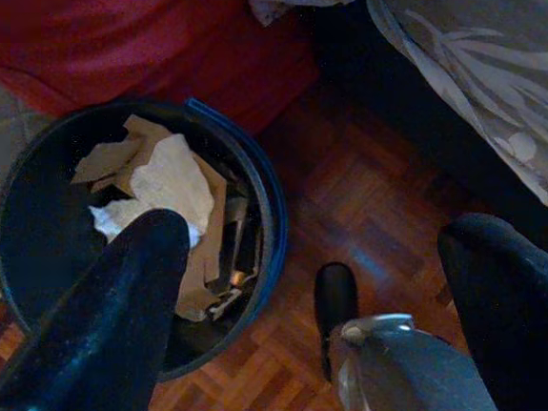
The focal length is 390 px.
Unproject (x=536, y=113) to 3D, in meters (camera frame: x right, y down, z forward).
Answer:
(0.201, -0.071, 0.288)

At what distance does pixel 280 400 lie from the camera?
594 millimetres

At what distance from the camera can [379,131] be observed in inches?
23.97

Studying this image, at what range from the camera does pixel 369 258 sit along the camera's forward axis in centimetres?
60.1

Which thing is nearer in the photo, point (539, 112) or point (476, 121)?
point (539, 112)

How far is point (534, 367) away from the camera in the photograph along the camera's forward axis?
6.5 cm

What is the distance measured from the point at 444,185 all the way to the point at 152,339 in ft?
1.95

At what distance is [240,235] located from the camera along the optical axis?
41.4 cm

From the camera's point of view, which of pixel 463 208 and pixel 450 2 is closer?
pixel 450 2

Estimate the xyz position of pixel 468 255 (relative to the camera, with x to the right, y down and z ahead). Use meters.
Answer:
(0.044, 0.011, 0.086)

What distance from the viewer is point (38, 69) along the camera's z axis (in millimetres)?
259

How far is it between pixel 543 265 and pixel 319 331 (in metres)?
0.54

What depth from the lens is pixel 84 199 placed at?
442 millimetres

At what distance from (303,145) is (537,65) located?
386 mm

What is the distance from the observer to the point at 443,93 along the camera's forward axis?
354 millimetres

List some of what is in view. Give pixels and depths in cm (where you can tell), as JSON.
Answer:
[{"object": "dark bin", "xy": [265, 191]}, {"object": "parquet floor", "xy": [360, 200], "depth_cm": 60.9}]

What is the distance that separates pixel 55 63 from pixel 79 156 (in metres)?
0.15

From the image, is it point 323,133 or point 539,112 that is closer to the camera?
point 539,112
